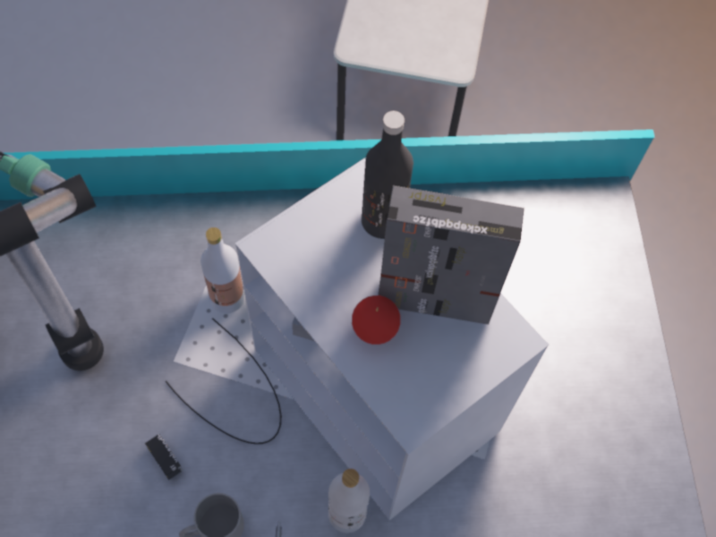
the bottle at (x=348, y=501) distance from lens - 1.75 m
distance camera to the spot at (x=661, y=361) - 2.12 m
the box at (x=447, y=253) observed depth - 1.40 m
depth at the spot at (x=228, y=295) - 2.06 m
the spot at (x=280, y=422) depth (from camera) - 2.03 m
